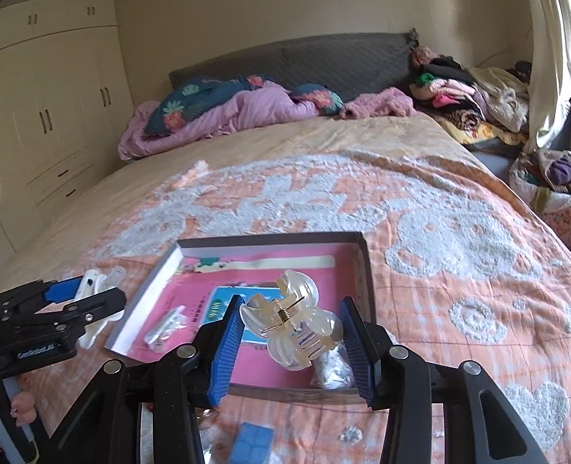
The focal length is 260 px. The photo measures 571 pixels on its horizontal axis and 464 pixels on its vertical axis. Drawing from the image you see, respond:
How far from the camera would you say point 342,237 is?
0.359 metres

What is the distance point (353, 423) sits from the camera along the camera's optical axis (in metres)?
0.173

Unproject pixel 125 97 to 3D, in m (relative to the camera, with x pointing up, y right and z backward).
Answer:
(1.533, -1.819, -2.205)

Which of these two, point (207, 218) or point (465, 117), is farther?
point (465, 117)

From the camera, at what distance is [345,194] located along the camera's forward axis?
535 mm

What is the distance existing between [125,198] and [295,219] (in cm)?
71.5

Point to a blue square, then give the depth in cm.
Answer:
[253,445], 15.4 cm

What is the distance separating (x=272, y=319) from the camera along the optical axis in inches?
4.19

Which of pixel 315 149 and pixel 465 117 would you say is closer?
pixel 315 149

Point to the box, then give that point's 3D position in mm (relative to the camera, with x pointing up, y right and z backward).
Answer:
[368,266], at (-41, 99, -295)

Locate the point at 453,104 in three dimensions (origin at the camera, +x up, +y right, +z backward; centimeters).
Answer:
(75.1, 96.6, -111.8)

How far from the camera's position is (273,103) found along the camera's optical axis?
1363 millimetres

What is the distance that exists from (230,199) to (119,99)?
2.682m

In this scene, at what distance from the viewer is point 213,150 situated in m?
1.145

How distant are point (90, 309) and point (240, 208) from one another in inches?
16.34

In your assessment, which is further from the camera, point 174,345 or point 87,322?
point 174,345

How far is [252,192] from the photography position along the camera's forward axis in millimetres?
614

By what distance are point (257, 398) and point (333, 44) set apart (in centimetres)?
210.8

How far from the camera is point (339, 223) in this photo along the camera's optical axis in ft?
1.445
